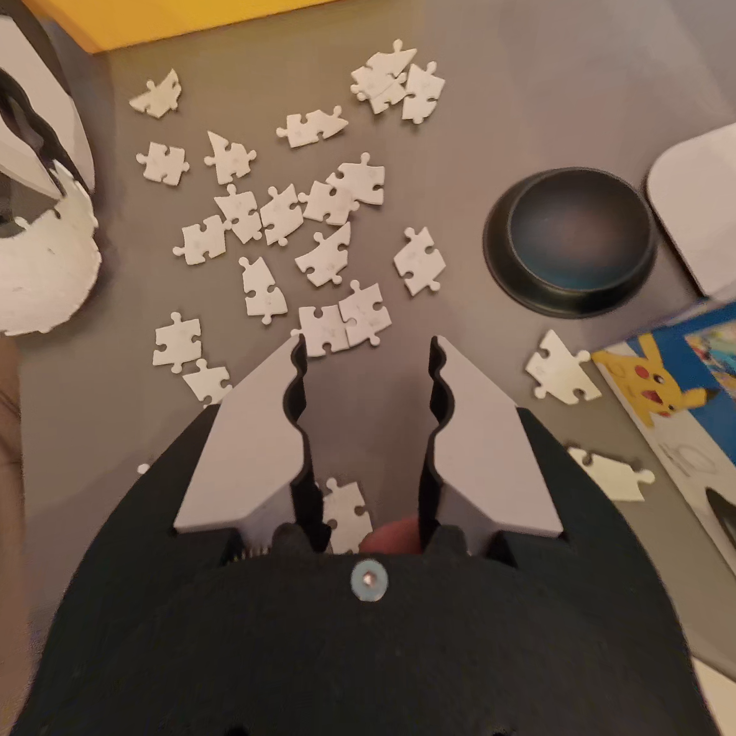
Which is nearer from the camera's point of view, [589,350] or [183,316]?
[589,350]

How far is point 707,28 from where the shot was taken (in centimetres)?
18.8

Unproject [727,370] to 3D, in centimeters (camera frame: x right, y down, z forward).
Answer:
(12.0, 0.1, 10.3)

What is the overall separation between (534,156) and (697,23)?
13.0 centimetres

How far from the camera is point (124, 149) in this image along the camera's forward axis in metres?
0.23

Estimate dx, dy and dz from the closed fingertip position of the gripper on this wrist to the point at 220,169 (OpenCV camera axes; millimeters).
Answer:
(-101, -120, 57)

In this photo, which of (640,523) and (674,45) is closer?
(640,523)

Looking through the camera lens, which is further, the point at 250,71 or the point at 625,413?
the point at 250,71

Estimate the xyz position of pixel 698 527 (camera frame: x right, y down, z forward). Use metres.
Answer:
(0.158, 0.076, 0.147)

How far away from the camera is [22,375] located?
20.2 centimetres

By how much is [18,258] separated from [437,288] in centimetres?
27.6

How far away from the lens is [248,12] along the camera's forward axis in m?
0.23

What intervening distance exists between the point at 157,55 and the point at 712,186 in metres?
0.38

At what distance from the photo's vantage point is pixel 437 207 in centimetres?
19.0

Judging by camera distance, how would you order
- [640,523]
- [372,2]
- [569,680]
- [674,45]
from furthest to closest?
[372,2]
[674,45]
[640,523]
[569,680]

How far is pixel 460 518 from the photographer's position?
0.07m

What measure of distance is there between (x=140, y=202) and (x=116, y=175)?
0.106 feet

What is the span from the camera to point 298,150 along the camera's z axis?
0.21 metres

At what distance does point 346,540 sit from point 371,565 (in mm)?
125

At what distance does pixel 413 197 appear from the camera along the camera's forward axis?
19.3 centimetres

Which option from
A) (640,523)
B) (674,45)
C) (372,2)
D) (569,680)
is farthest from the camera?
(372,2)

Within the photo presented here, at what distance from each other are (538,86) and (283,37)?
0.602 feet

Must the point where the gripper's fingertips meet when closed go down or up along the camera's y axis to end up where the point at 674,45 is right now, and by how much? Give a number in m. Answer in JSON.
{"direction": "up", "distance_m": 0.182}

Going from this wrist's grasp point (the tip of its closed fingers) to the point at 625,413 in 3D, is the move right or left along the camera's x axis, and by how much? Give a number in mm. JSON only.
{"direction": "right", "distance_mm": 132}

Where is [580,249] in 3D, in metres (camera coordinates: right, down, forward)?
(0.113, -0.063, 0.164)

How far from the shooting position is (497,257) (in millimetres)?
175

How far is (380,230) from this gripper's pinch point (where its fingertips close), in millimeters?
81
